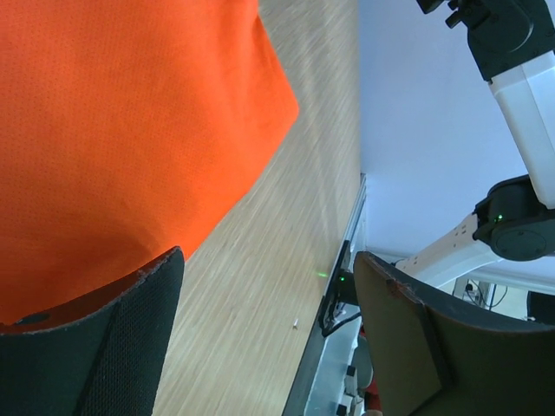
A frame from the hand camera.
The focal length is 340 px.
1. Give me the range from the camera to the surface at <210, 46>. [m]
Close to 0.172 m.
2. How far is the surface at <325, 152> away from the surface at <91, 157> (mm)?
approx 419 mm
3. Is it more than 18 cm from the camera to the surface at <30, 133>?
no
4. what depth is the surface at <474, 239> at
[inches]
17.5 in.
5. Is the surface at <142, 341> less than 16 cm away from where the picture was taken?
yes
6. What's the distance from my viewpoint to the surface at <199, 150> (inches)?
Looks like 6.8 in.
